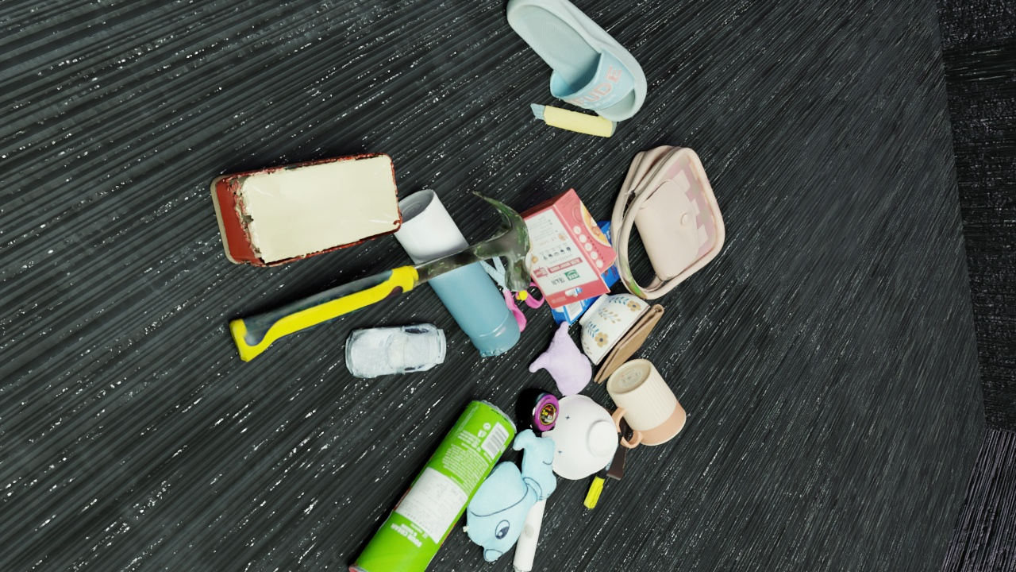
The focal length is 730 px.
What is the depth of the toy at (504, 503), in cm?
92.4
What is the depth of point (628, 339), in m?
1.065
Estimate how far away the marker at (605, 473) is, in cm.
106.7
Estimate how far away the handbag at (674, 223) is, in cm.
110.0
